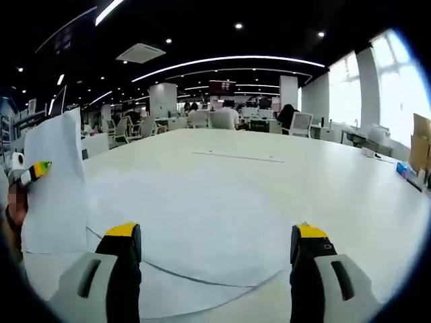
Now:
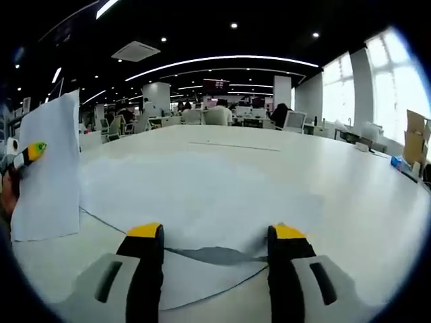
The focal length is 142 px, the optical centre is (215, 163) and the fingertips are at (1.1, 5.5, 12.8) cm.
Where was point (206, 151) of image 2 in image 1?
[210, 163]
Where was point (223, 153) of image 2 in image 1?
[225, 166]
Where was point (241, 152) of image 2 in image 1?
[244, 164]
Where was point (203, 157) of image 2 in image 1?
[206, 171]
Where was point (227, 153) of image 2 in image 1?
[229, 165]
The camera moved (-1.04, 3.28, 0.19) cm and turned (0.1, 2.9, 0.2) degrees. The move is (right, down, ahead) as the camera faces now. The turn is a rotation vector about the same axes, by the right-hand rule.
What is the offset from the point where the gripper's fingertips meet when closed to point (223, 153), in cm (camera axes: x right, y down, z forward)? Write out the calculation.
Match in image 1: (225, 166)
Lens distortion: small
Corrected for the turn = (225, 166) rotated by (-0.1, -2.9, -0.2) degrees = (218, 166)
Disparity in y = 166 - 153 = 13 px
Pixels from centre = 166 - 163 = 3 px
Depth = (focal length * move down - pixels from centre * move ahead) / disparity = (142 * 3.28 - 3 * 0.19) / 13 = (465.76 - 0.57) / 13 = 465.19 / 13 = 35.8 cm
Right of the camera = (x - centre x) * depth / focal length = (223 - 215) * 35.8 / 142 = 2.0 cm
Down from the camera = (y - centre y) * depth / focal length = (153 - 163) * 35.8 / 142 = -2.5 cm
Offset = (right, down, depth) - fingertips = (2.0, -2.5, 35.8) - (1.1, 5.5, 12.8) = (0.9, -8.0, 23.0) cm
Would closing now pinch that exact spot? no
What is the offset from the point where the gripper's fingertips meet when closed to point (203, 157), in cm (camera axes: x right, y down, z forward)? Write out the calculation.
Match in image 1: (206, 171)
Lens distortion: small
Corrected for the turn = (206, 171) rotated by (-0.1, -2.9, -0.2) degrees = (199, 171)
Disparity in y = 171 - 157 = 14 px
Pixels from centre = 171 - 163 = 8 px
Depth = (focal length * move down - pixels from centre * move ahead) / disparity = (142 * 3.28 - 8 * 0.19) / 14 = (465.76 - 1.52) / 14 = 464.24 / 14 = 33.2 cm
Right of the camera = (x - centre x) * depth / focal length = (203 - 215) * 33.2 / 142 = -2.8 cm
Down from the camera = (y - centre y) * depth / focal length = (157 - 163) * 33.2 / 142 = -1.4 cm
Offset = (right, down, depth) - fingertips = (-2.8, -1.4, 33.2) - (1.1, 5.5, 12.8) = (-3.9, -6.9, 20.4) cm
Would closing now pinch that exact spot? no
